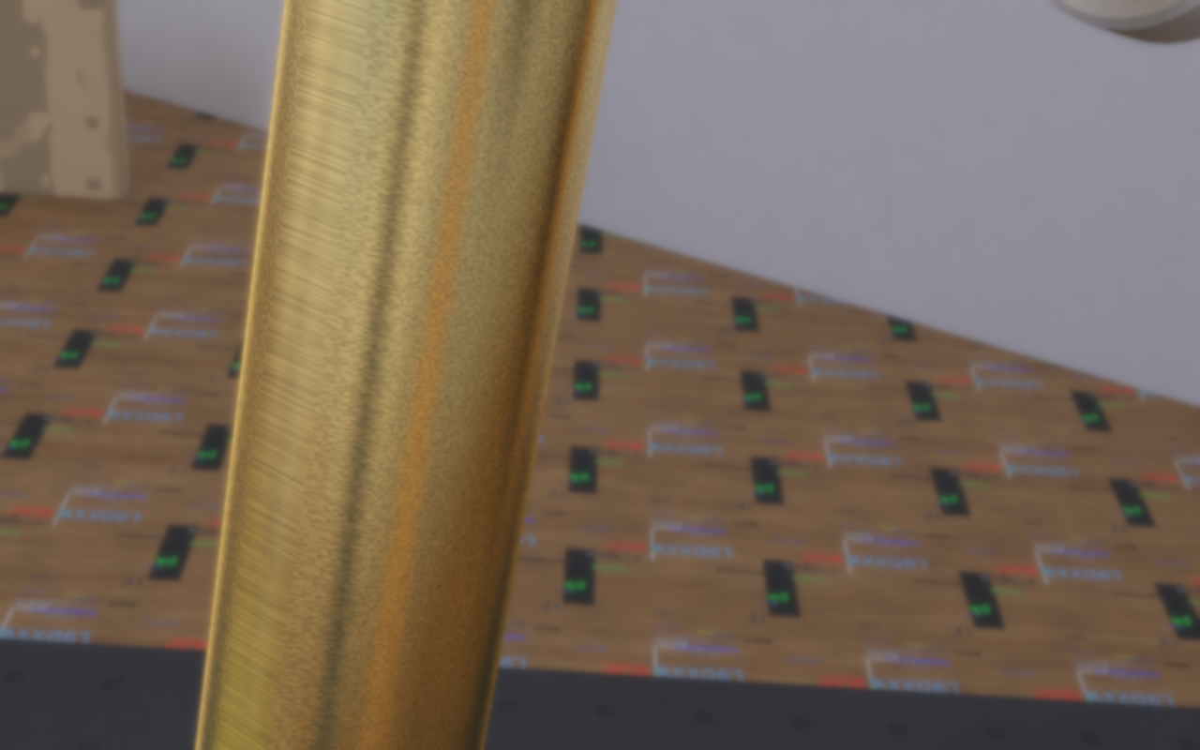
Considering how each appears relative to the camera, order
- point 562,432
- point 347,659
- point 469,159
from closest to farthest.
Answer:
point 469,159
point 347,659
point 562,432

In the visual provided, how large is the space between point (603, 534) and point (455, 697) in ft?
6.53

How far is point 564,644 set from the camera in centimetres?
206.0

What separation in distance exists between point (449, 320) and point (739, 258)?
2.71 metres

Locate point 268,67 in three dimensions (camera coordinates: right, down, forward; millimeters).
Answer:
(-597, -555, 3288)

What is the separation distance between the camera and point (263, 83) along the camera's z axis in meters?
3.31

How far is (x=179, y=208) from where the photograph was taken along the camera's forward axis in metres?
3.03

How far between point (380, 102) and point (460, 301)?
29 millimetres

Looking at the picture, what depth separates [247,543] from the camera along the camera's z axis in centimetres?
26.8

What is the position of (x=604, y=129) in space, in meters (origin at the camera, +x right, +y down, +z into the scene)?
(0.007, -0.401, 2.980)

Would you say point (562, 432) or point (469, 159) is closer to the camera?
point (469, 159)

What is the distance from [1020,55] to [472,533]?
2.44 metres

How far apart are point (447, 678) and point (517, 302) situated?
6.0 cm

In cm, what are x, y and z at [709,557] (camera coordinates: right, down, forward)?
(13.4, 22.3, 223.1)

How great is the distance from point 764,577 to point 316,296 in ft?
6.50

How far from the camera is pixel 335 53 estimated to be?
24.2 cm

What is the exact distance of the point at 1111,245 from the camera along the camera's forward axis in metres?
2.62

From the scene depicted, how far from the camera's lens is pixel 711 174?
291.2 centimetres

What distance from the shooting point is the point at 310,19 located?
24.3 cm

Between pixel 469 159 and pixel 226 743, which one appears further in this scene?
pixel 226 743

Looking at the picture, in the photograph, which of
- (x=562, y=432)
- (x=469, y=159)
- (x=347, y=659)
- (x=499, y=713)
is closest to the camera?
(x=469, y=159)

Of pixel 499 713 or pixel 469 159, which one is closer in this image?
pixel 469 159

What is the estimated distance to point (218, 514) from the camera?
2.25 metres
